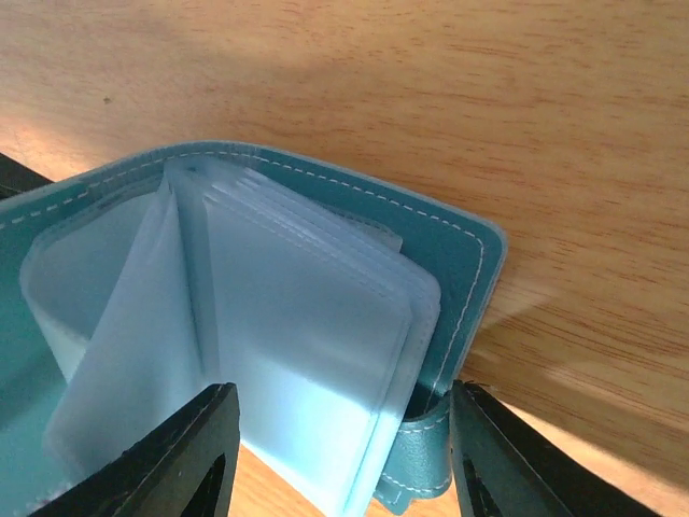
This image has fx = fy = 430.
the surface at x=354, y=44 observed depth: 91 millimetres
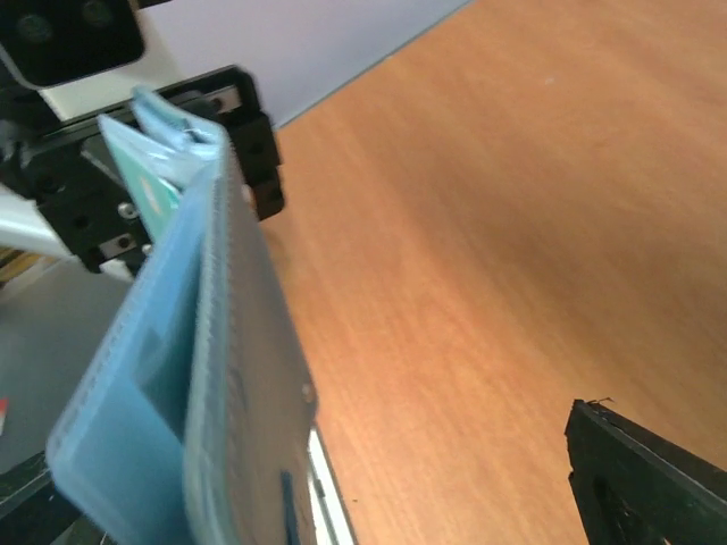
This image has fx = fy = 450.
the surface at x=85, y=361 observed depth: 582 millimetres
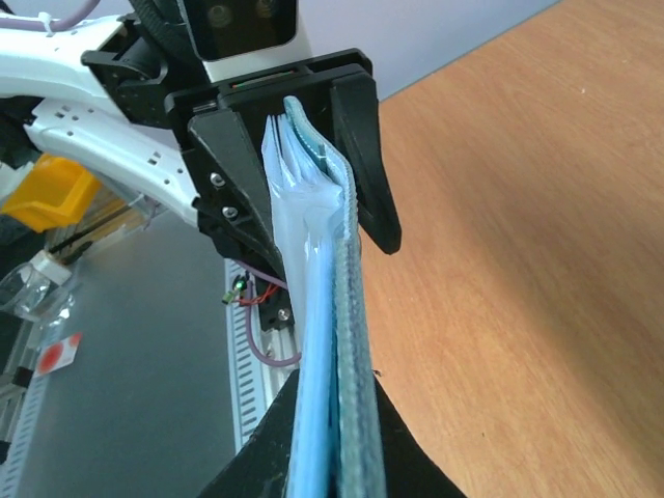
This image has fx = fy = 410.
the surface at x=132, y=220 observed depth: 803 millimetres
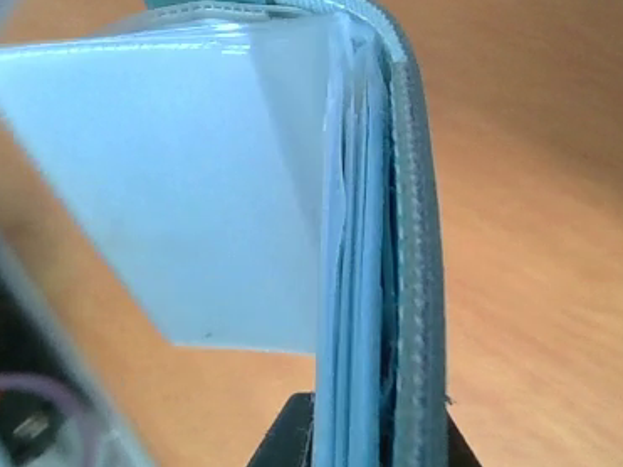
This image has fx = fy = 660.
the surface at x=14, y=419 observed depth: 459 millimetres
